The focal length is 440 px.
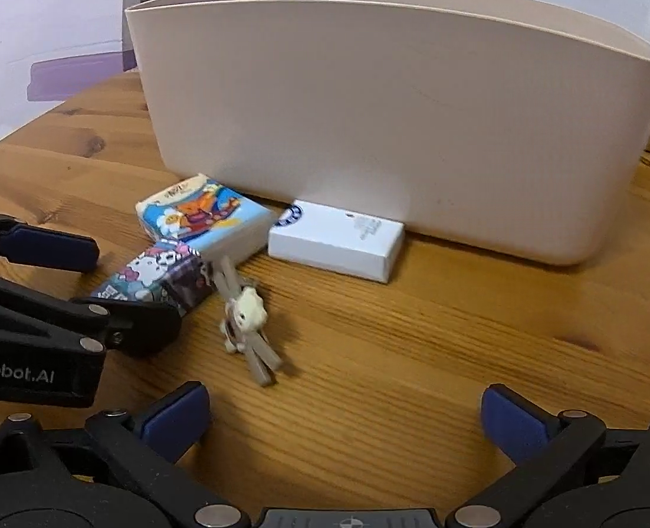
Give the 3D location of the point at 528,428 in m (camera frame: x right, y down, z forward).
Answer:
(0.051, 0.041, 0.097)

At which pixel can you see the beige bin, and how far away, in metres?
(384, 125), 0.181 metres

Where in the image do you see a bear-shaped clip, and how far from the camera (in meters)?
[246, 320], 0.160 meters

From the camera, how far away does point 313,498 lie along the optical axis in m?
0.126

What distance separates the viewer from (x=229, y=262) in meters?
0.187

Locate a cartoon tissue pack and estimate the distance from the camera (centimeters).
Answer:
[204, 217], 20.6 centimeters

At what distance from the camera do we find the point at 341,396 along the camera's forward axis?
156mm

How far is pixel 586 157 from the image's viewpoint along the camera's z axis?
15.4 centimetres

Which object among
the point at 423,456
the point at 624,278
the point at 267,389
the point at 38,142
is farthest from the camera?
the point at 38,142

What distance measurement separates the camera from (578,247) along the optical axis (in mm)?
188

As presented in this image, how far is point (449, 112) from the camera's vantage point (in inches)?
6.50

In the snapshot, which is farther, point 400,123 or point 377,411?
point 400,123

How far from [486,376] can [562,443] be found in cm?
8.9

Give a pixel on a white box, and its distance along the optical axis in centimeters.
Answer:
(337, 240), 20.1 centimeters

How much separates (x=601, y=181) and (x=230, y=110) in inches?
6.95

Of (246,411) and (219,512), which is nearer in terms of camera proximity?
(219,512)

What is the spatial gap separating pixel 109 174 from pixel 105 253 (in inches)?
3.99

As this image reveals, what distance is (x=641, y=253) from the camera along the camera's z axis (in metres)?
0.216

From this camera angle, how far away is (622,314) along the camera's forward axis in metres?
0.180

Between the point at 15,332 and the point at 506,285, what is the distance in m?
0.197

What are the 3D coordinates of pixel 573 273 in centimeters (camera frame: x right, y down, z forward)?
(12.9, 0.4, 20.4)

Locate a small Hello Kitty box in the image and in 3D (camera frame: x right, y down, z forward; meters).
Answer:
[154,273], at (-0.072, 0.003, 0.177)
